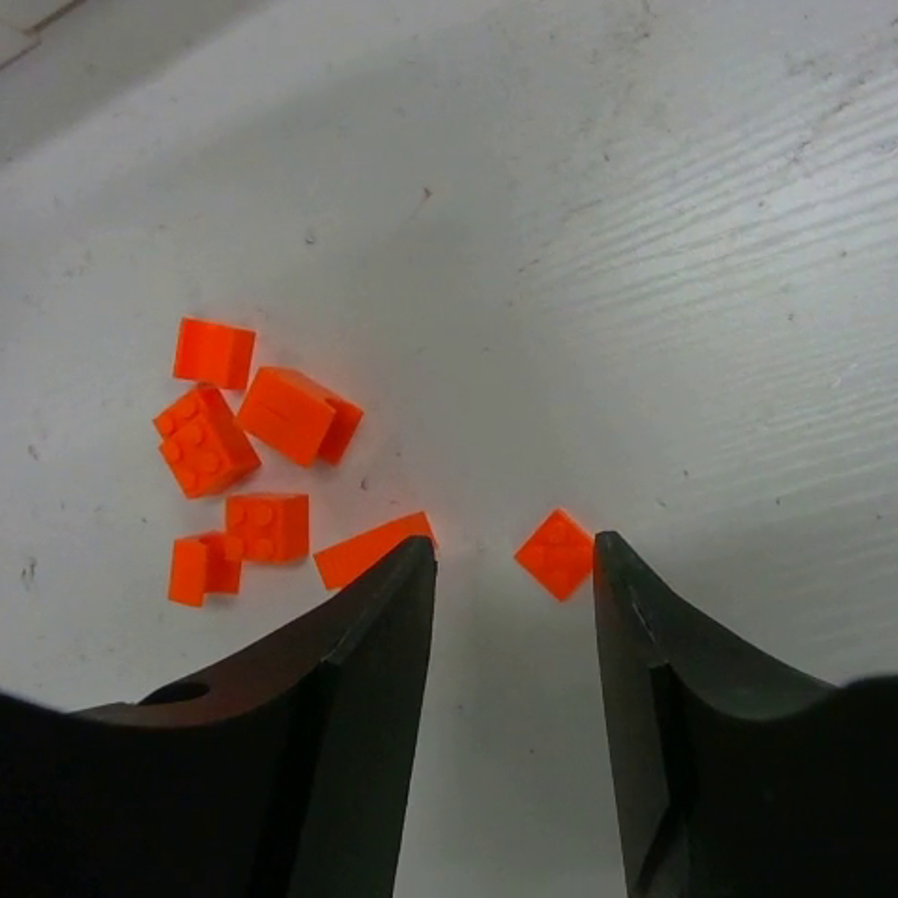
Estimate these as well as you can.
<question>does the gripper need to shift right to line up with the small orange lego at (292, 412)
(Y/N)</question>
<answer>N</answer>
<question>How far does the arm still need to advance before the fingertips are even with the small orange lego at (292, 412)? (in mm) Roughly is fine.</question>
<answer>38 millimeters</answer>
<question>How far is the small smooth orange brick at (558, 552) from the end of the gripper fingers? (in mm) Roughly is fine.</question>
<answer>28 millimeters</answer>
